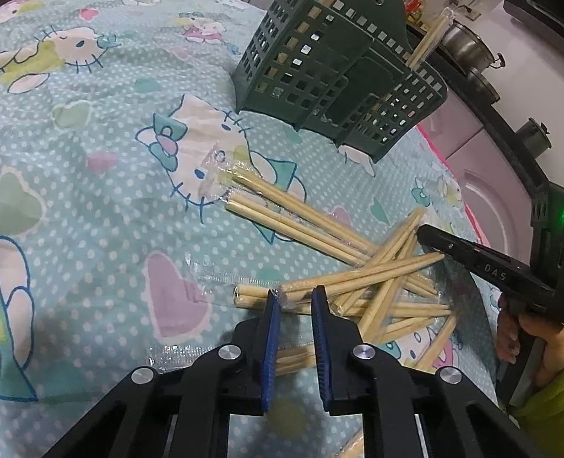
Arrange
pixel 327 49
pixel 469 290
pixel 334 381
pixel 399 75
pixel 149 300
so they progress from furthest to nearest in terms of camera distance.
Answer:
pixel 469 290
pixel 399 75
pixel 327 49
pixel 149 300
pixel 334 381

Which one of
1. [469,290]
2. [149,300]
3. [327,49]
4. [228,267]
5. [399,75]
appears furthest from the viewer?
[469,290]

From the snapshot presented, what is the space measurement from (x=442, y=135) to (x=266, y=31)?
1.987ft

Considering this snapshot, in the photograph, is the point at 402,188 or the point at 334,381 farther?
the point at 402,188

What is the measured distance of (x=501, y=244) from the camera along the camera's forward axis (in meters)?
0.46

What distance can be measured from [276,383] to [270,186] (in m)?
0.11

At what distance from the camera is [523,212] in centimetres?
42.2

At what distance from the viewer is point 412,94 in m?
0.22

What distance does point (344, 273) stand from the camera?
0.16 metres

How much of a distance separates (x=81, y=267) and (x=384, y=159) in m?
0.31

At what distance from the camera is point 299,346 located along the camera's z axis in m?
0.13

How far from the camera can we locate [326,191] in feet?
0.68

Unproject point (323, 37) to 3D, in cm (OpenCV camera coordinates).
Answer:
(2.8, -13.7, 16.7)

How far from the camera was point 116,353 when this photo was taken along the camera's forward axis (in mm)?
83

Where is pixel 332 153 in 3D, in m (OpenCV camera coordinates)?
(0.045, -0.068, 0.246)

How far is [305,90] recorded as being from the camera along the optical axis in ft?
0.68

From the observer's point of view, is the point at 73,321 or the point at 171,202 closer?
the point at 73,321

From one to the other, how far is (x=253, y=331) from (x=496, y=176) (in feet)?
2.10

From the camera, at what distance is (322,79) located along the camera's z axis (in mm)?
201

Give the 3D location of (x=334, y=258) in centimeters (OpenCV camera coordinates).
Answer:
(3.3, 1.8, 17.5)

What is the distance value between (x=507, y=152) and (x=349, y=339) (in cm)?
62.6

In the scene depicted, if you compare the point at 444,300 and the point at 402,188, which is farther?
the point at 402,188

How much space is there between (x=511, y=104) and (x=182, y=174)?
1359 mm
